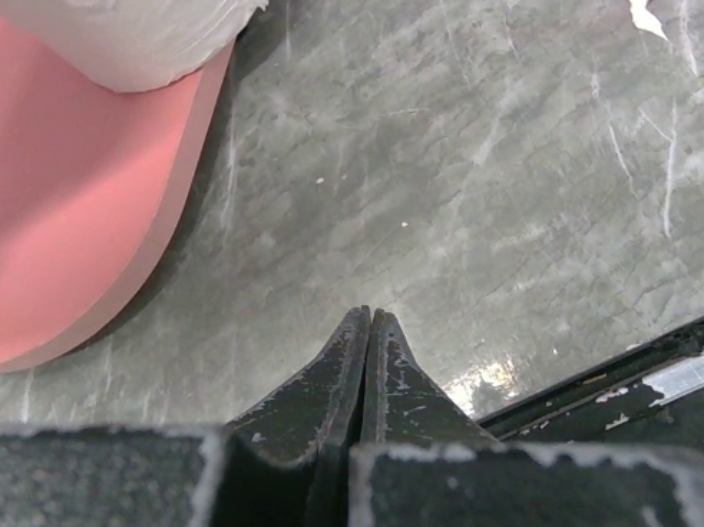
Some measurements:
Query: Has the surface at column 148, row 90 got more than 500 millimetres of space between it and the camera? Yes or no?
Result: No
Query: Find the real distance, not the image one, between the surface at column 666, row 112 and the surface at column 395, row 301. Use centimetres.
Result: 12.6 centimetres
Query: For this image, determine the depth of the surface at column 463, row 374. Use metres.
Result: 0.224 metres
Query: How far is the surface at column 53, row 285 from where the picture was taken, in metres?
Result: 0.266 metres
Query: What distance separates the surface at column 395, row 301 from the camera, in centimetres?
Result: 24.2 centimetres
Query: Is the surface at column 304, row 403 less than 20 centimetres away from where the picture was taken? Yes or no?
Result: Yes
